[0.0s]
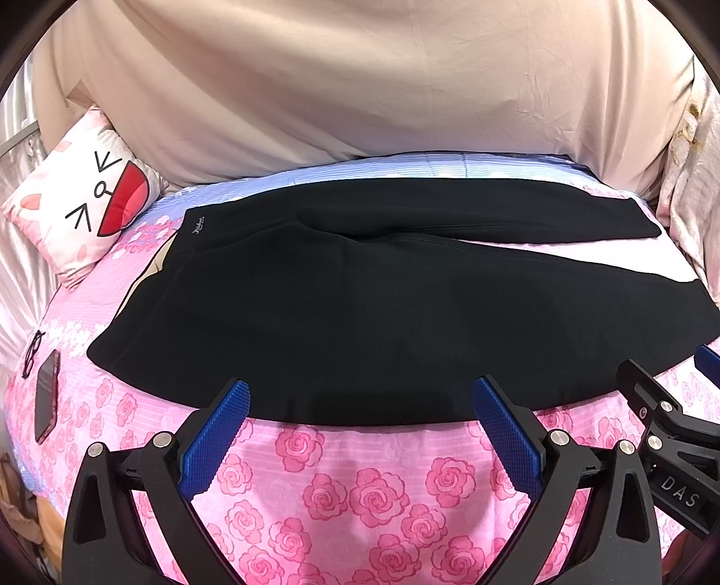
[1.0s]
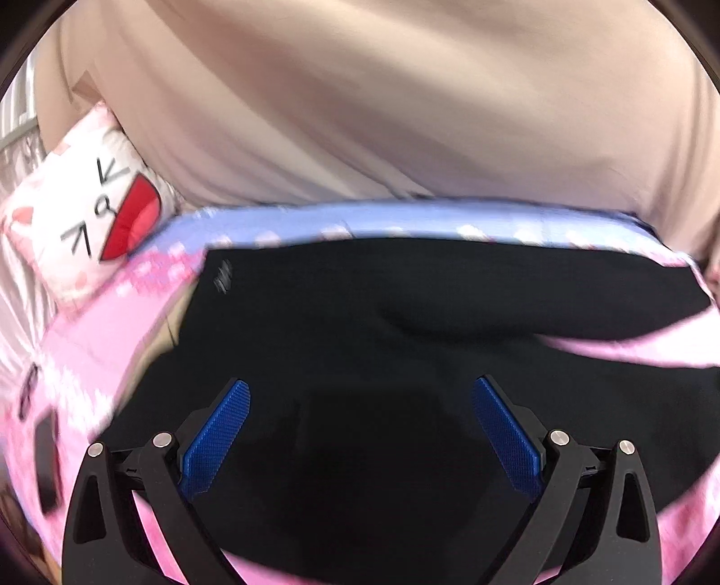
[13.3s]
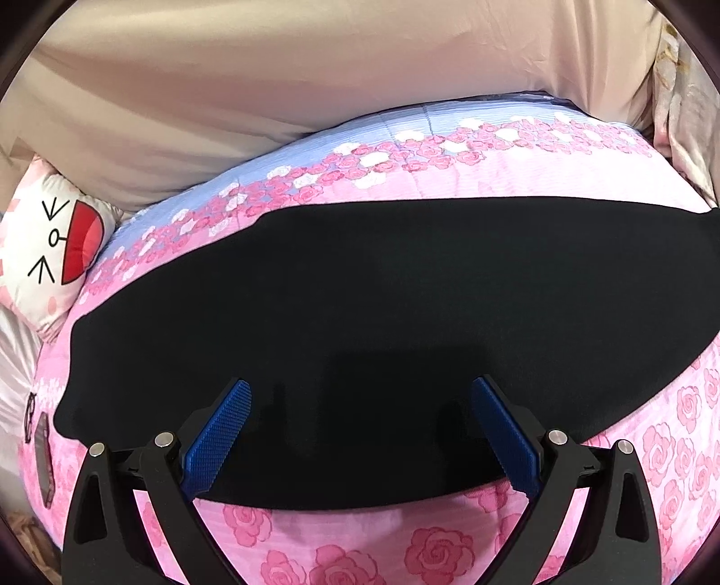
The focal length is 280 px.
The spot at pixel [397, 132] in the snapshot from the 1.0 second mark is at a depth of 302mm.
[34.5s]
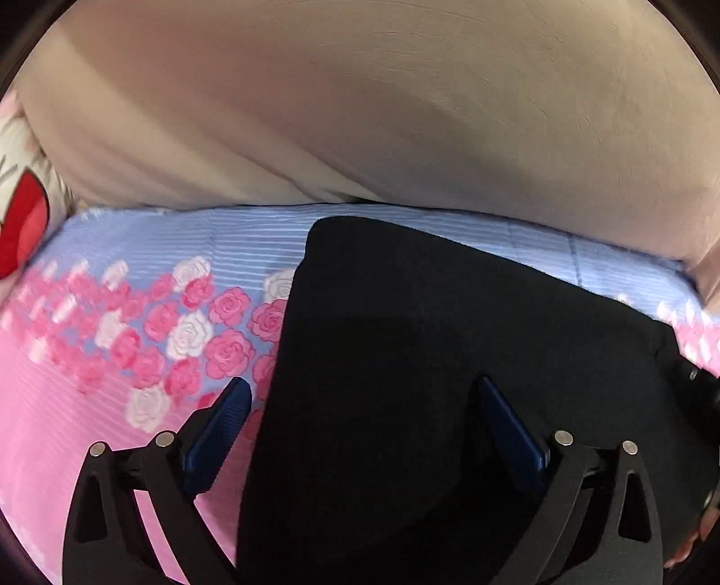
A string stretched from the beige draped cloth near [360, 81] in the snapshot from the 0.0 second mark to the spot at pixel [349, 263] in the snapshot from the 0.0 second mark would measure 299mm.
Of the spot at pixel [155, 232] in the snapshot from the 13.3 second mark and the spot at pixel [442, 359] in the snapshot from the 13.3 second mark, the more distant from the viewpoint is the spot at pixel [155, 232] in the snapshot from the 13.3 second mark.
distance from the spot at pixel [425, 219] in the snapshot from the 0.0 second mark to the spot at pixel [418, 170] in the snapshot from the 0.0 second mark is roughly 234mm
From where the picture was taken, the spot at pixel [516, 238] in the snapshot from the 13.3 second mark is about 173mm away.
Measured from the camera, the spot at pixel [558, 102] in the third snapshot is 334mm away.
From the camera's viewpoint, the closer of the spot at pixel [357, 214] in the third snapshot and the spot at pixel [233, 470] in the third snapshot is the spot at pixel [233, 470] in the third snapshot.
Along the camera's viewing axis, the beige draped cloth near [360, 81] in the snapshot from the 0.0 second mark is 321mm out.
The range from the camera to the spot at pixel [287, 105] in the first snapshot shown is 372mm.
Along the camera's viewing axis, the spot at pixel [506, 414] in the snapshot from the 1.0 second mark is 82mm out.
